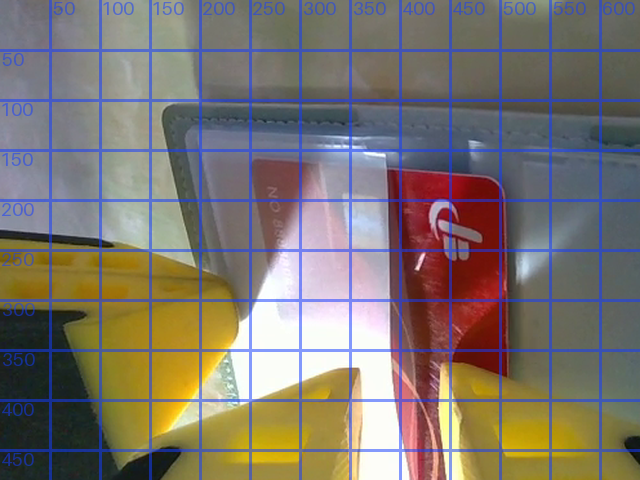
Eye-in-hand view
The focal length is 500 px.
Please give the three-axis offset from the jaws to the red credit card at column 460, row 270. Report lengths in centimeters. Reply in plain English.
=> The displacement from the fingertips to the red credit card at column 460, row 270 in the end-effector frame is 1.0 cm to the right, 2.5 cm up and 0.3 cm forward.
